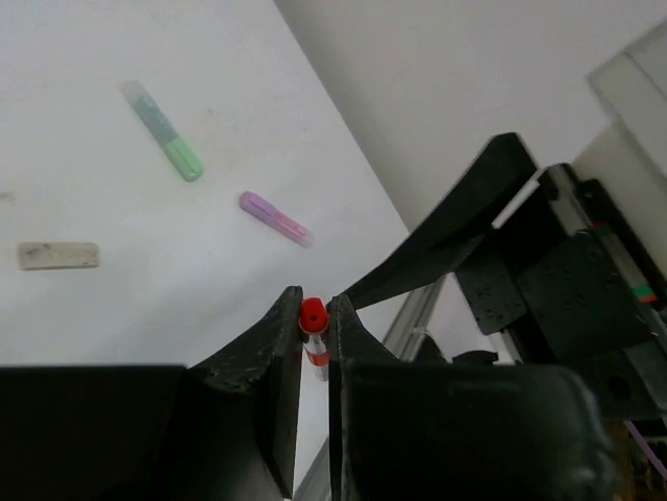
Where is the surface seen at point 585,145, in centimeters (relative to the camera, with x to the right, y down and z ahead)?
(39.6, -17.1, 63.8)

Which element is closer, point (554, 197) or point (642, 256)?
point (642, 256)

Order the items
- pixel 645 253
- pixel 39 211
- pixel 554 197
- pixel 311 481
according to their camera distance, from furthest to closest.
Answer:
pixel 311 481, pixel 39 211, pixel 554 197, pixel 645 253

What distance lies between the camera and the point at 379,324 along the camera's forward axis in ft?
2.09

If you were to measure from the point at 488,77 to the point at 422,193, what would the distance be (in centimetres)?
23.6

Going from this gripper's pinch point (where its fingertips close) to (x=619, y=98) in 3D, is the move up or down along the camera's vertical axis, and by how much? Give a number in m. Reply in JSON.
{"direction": "up", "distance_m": 0.057}

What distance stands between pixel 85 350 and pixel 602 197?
1.180 feet

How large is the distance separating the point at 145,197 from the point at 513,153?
0.36 m

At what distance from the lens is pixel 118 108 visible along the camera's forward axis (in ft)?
1.36

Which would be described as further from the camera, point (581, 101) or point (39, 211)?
point (581, 101)

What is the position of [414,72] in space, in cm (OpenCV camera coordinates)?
(14.0, -31.5, 70.7)

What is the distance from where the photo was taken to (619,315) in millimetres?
135

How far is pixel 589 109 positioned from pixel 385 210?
35.5cm

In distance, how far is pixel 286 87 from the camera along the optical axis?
0.65 metres

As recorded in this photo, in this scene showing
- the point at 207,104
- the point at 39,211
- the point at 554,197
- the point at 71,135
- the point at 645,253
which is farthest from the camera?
the point at 207,104

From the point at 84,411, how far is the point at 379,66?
78.7cm

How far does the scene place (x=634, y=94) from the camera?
10.3 centimetres

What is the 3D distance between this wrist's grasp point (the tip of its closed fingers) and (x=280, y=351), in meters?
0.06

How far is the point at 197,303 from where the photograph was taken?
413 millimetres

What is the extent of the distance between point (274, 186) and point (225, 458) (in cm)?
52.1

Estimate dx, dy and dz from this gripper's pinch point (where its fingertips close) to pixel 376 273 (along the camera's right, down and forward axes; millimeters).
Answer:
(27, -7, 50)

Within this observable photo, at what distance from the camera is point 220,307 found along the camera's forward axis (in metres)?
0.43

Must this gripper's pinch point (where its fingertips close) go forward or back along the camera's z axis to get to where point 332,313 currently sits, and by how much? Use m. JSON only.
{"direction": "back", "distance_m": 0.032}

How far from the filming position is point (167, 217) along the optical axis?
1.373ft

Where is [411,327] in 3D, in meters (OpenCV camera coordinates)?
(0.133, 0.125, 0.701)

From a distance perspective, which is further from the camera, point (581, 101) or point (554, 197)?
point (581, 101)

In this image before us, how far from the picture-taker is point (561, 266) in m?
0.16
